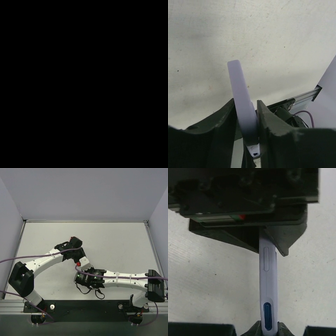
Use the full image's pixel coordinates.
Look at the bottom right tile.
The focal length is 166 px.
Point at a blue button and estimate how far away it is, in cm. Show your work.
Position in the image: (267, 316)
Edges: (267, 302), (269, 330)
Apparent size = sqrt((269 - 267)^2 + (330 - 302)^2) = 28 px
Actual size ≈ 1.9 cm
Depth = focal length * actual size / apparent size = 166 * 1.9 / 28 = 11.3 cm
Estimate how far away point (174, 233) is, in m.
0.250
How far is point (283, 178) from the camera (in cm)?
6.1
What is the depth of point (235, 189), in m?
0.066
